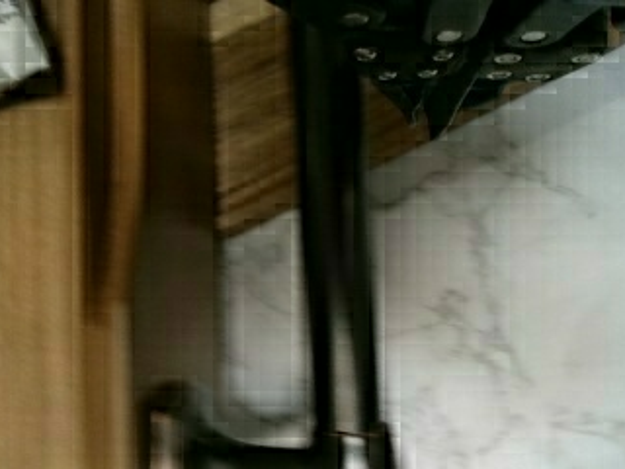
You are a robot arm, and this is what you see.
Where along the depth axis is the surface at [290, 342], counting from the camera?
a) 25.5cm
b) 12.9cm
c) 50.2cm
a) 25.5cm
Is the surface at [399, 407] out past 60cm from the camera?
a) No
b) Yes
a) No
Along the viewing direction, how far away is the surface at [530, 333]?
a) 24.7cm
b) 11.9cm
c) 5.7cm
a) 24.7cm
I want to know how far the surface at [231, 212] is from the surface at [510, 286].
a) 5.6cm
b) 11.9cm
b) 11.9cm
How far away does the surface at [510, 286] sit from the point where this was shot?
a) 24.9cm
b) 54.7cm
a) 24.9cm
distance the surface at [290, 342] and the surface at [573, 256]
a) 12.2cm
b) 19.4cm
a) 12.2cm
